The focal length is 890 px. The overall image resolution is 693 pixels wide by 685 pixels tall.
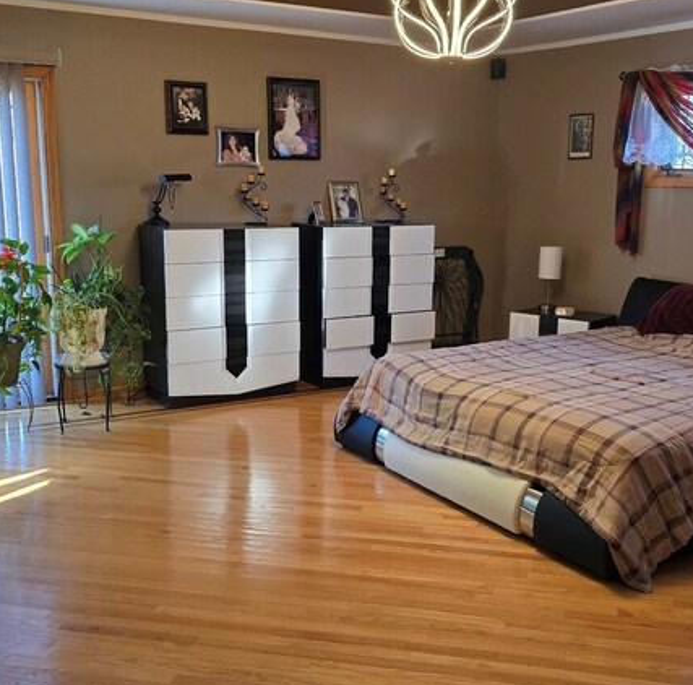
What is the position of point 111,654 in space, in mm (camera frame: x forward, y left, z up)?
(2715, 701, -935)

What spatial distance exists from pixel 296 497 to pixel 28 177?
258cm

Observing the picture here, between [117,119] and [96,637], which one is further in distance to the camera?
[117,119]

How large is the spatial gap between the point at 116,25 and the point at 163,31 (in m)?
0.28

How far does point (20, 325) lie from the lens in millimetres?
4909

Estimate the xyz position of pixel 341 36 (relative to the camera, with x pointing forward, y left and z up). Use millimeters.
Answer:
(6017, 29, 2052)

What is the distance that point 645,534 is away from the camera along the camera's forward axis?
10.2 ft

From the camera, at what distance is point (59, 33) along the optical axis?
17.1 feet

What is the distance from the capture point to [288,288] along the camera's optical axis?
18.7 ft

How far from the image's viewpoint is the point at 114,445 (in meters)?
4.78

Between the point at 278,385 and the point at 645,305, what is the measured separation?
2373mm

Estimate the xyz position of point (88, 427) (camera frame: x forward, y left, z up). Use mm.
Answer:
(5113, 1441, -479)

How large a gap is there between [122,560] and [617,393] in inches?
84.1

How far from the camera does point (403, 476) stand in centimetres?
422

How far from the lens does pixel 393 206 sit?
6478mm

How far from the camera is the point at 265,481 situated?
4.22m

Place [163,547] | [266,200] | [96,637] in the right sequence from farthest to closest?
[266,200] → [163,547] → [96,637]

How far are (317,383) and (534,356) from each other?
189cm

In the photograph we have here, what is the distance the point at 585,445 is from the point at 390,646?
108cm

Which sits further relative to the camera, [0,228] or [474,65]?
[474,65]

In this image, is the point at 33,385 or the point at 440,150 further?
the point at 440,150

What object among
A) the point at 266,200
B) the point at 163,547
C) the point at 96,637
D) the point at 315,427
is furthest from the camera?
the point at 266,200

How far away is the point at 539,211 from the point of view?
6497mm
